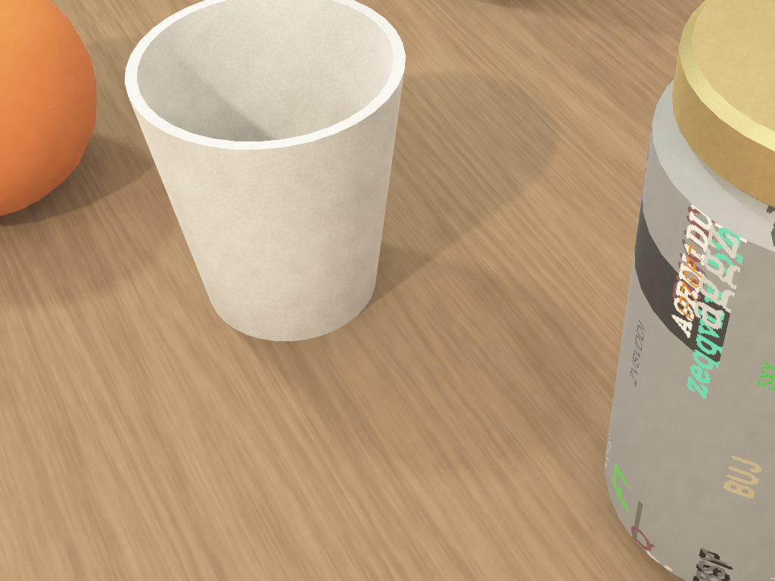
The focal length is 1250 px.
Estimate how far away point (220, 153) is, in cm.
29.8
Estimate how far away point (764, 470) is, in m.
0.25
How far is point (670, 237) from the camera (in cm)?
23.7
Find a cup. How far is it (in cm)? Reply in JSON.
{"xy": [281, 198], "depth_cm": 30.9}
